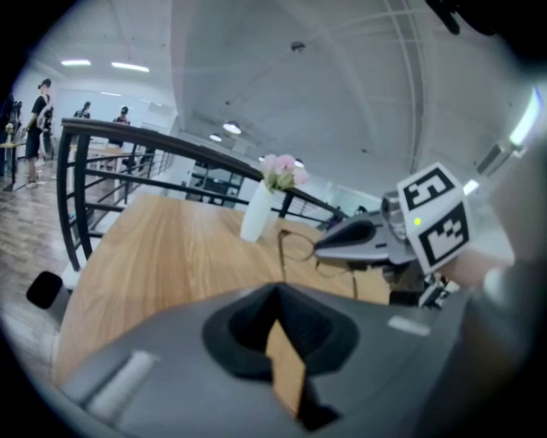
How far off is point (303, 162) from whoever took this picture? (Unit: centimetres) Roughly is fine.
547
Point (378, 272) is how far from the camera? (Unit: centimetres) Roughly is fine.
60
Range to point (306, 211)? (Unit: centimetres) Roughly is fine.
544
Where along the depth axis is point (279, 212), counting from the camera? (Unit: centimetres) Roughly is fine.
112
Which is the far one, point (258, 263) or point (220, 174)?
point (220, 174)
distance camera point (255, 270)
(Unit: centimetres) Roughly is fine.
30
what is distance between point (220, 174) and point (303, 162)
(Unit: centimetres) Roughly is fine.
412
